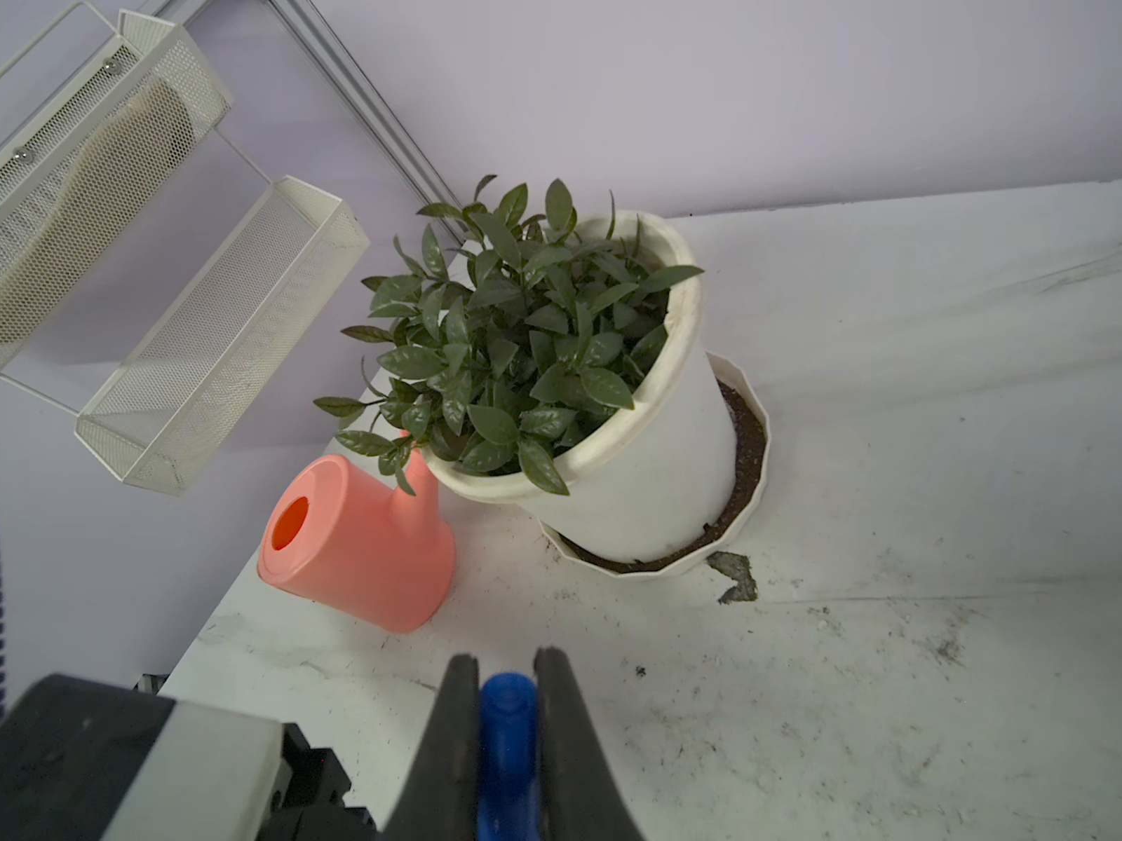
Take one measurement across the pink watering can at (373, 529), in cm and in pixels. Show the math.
True span ~ 14.2 cm
Opposite edges: (282, 495), (453, 560)
Span in pixels = sqrt((453 - 282)**2 + (560 - 495)**2) = 183 px
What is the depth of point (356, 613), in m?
0.357
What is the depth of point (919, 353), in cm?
26.8
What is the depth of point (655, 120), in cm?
41.3
